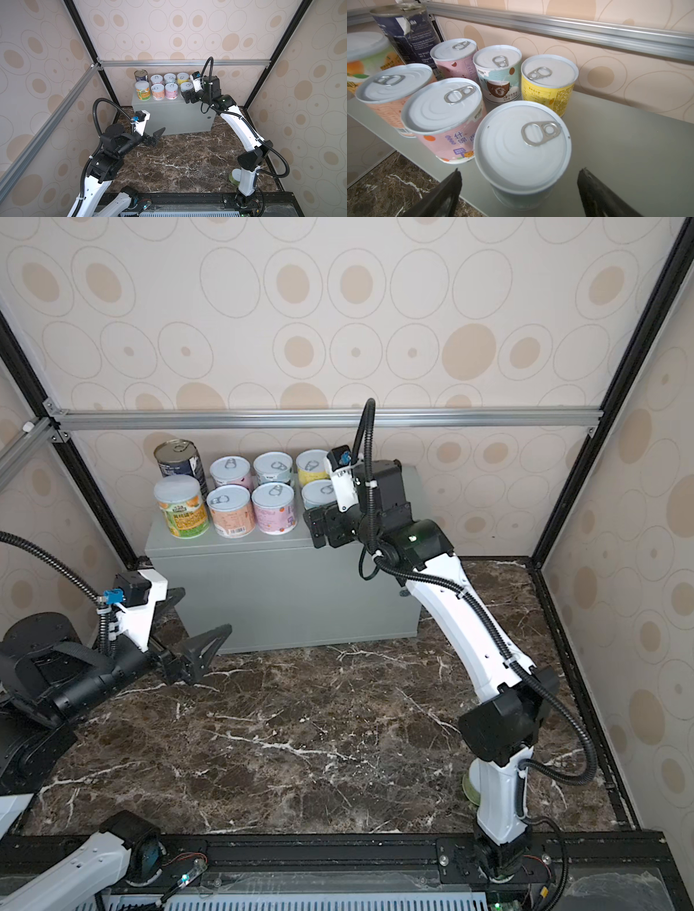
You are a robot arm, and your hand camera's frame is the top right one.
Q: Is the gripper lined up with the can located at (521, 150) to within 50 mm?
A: yep
